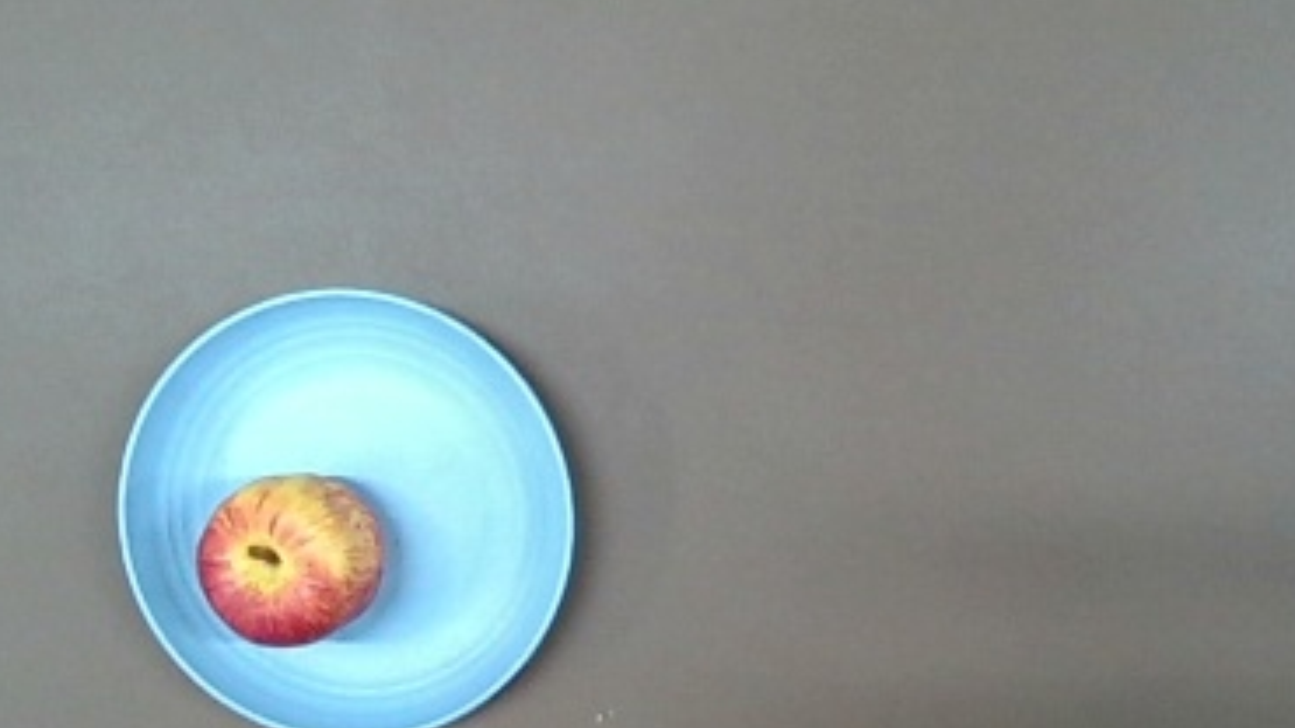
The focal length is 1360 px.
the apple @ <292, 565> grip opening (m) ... 0.074
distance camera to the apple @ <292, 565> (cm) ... 54.9
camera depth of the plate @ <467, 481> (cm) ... 60.7
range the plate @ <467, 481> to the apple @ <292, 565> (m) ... 0.091
